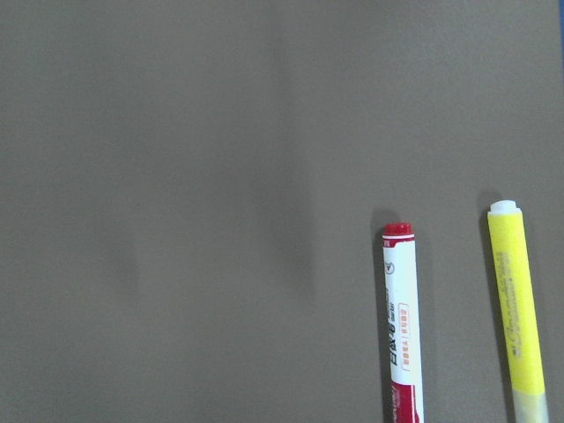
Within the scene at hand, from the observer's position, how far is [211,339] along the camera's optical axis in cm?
21.8

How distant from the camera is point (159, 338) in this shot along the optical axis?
0.714ft

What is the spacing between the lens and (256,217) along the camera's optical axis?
0.216 m

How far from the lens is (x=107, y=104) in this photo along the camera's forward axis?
212 mm

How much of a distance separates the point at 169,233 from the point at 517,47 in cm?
20.8

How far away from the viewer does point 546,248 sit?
21.9 cm

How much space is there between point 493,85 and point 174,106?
167mm

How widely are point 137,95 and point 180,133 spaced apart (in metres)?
0.030

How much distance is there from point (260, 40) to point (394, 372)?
7.26 inches

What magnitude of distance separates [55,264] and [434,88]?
0.219m

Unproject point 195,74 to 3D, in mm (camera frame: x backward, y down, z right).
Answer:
(-212, -72, -45)

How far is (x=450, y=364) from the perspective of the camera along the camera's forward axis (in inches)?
8.66

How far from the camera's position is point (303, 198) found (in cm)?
21.6

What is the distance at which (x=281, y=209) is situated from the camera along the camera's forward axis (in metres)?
0.216

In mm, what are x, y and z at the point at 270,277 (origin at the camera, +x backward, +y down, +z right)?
(-217, 34, -6)

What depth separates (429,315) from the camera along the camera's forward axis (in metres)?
0.219

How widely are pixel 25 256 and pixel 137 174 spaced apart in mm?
74

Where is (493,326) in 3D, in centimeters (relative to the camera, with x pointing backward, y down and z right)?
(-22.0, 6.1, 11.4)
